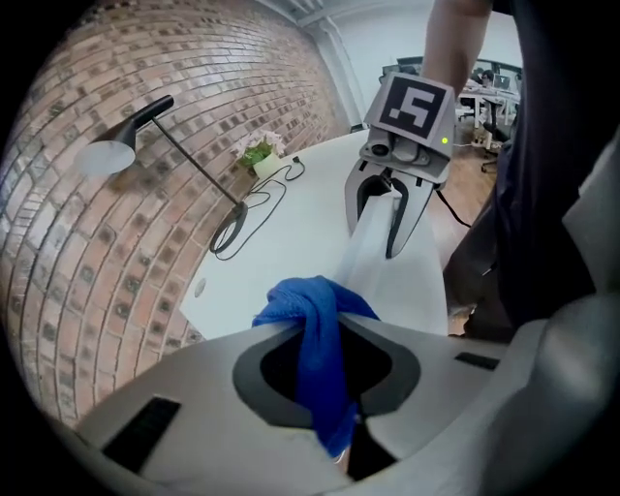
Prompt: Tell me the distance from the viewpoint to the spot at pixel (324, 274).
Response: Approximately 0.205 meters

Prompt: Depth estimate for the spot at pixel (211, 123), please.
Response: Approximately 0.399 meters

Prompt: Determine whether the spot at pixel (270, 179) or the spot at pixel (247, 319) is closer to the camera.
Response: The spot at pixel (247, 319)

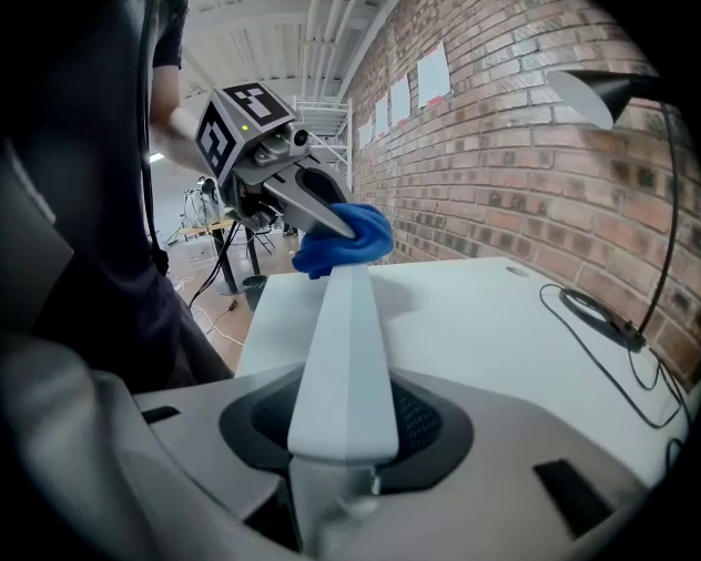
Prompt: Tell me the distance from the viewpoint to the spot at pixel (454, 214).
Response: Approximately 0.553 meters

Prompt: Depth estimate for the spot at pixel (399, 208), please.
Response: Approximately 0.914 meters

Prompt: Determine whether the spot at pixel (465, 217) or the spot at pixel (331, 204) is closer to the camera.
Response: The spot at pixel (331, 204)

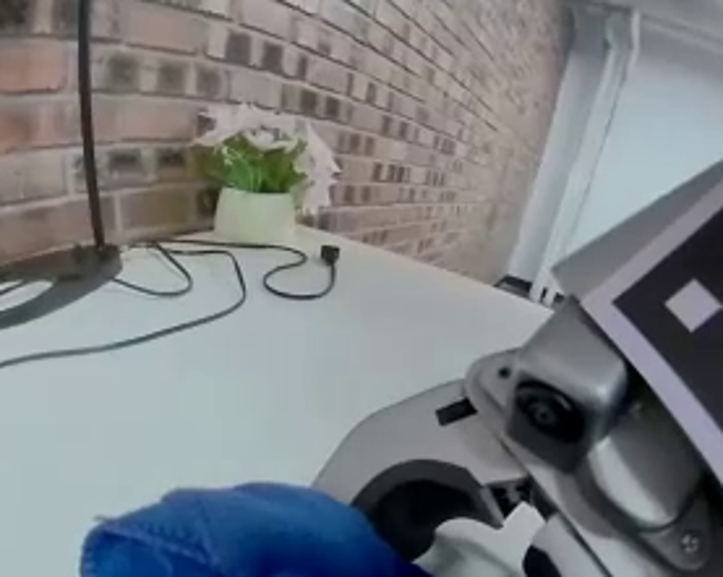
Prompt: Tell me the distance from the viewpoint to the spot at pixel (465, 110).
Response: Approximately 1.472 meters

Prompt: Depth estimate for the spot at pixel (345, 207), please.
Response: Approximately 0.983 meters

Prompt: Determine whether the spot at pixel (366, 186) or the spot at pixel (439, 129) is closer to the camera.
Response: The spot at pixel (366, 186)

